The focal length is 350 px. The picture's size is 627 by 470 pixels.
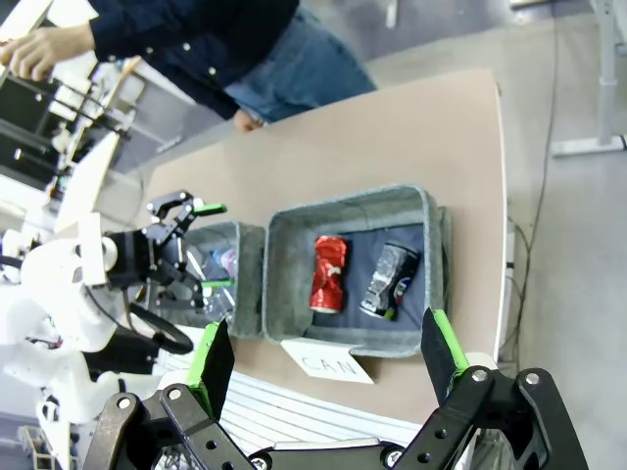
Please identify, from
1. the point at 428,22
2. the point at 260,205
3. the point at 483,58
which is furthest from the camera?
the point at 428,22

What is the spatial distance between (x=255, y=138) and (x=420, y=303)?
0.616 metres

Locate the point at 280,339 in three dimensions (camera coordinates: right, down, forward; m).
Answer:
(-0.054, 0.157, 0.565)

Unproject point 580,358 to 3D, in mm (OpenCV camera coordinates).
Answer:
(886, 388, 909)

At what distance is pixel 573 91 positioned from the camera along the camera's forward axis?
113.8 cm

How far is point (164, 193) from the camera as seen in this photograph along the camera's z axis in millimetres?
1160

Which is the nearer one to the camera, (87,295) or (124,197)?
(87,295)

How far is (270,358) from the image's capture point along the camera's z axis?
25.94 inches

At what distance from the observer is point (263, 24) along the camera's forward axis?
0.711 metres

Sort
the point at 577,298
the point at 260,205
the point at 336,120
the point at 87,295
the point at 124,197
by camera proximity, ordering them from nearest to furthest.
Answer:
the point at 87,295 → the point at 336,120 → the point at 260,205 → the point at 577,298 → the point at 124,197

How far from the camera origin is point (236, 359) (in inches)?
28.08

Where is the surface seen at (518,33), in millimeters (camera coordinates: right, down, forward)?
(1029, -1048, 1370)

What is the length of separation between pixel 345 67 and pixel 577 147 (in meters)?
0.940

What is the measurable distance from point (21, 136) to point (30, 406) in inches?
160.20

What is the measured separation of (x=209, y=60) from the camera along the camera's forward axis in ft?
2.513

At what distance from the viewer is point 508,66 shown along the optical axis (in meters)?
1.379

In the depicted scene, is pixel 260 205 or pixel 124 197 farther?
pixel 124 197

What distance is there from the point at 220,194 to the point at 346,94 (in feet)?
1.476

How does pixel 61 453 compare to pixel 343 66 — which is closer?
pixel 343 66

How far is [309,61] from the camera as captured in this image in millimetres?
837

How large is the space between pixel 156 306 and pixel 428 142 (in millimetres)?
742

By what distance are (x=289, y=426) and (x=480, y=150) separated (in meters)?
0.579

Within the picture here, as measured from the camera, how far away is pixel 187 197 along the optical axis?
0.431 meters
